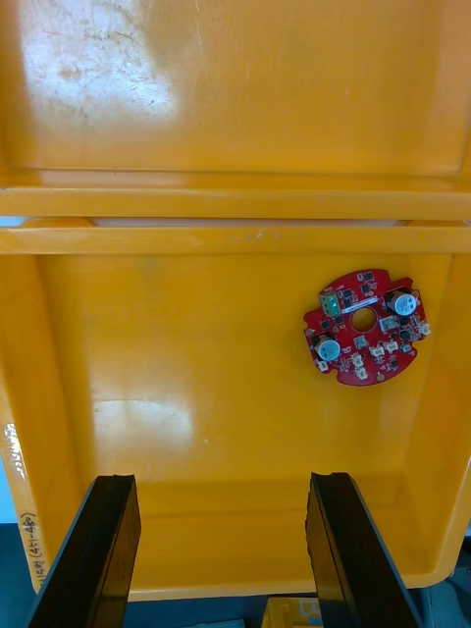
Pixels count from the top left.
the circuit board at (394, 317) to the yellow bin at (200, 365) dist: 15.4 cm
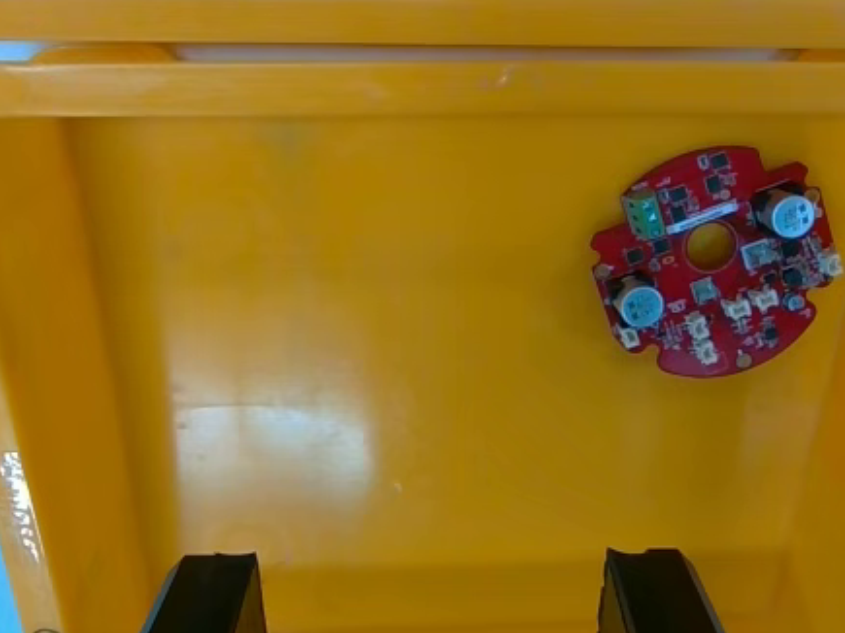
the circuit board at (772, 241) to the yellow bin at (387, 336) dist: 15.4 cm
